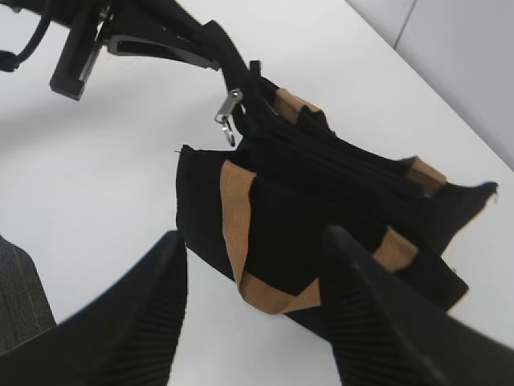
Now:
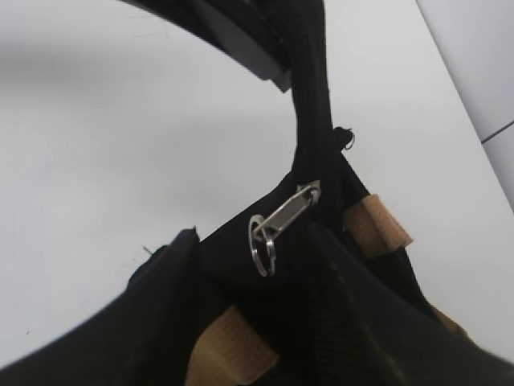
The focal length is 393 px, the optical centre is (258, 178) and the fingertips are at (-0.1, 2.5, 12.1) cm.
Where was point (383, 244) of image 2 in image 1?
[294, 111]
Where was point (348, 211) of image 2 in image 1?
[274, 103]
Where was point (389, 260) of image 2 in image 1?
[301, 118]
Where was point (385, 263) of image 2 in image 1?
[300, 122]
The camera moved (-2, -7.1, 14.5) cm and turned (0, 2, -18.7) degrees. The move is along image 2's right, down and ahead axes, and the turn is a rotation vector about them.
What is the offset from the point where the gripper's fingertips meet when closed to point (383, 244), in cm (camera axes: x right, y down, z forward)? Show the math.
Same point in image 1: (294, 111)
Lens distortion: small
With the camera's turn undone = (294, 111) rotated by (0, -2, 18.7) degrees = (300, 124)
Shift in y = 124 − 244 = -120 px
Pixels from centre = 124 − 178 = -54 px
Depth = (focal length × move down − pixels from centre × move ahead) ÷ shift = (393 × (-7.1) − (-54) × 14.5) ÷ (-120) = (-2790.3 − (-783)) ÷ (-120) = -2007.3 ÷ (-120) = 16.7 cm
Right of the camera = (x − centre x) × depth ÷ focal length = (383 − 258) × 16.7 ÷ 393 = 5.3 cm
Down from the camera = (y − centre y) × depth ÷ focal length = (244 − 178) × 16.7 ÷ 393 = 2.8 cm
Offset = (right, down, depth) − fingertips = (5.3, 2.8, 16.7) − (-0.1, 2.5, 12.1) = (5.4, 0.3, 4.6) cm
Between the fingers? no
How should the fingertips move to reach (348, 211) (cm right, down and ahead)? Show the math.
Same point in image 1: (274, 103)
Lens distortion: small
With the camera's turn undone = (274, 103) rotated by (0, -2, 18.7) degrees = (284, 110)
Shift in y = 110 − 211 = -101 px
Pixels from centre = 110 − 178 = -68 px
Depth = (focal length × move down − pixels from centre × move ahead) ÷ shift = (393 × (-7.1) − (-68) × 14.5) ÷ (-101) = (-2790.3 − (-986)) ÷ (-101) = -1804.3 ÷ (-101) = 17.9 cm
Right of the camera = (x − centre x) × depth ÷ focal length = (348 − 258) × 17.9 ÷ 393 = 4.1 cm
Down from the camera = (y − centre y) × depth ÷ focal length = (211 − 178) × 17.9 ÷ 393 = 1.5 cm
Offset = (right, down, depth) − fingertips = (4.1, 1.5, 17.9) − (-0.1, 2.5, 12.1) = (4.2, -1.0, 5.8) cm
Between the fingers? no
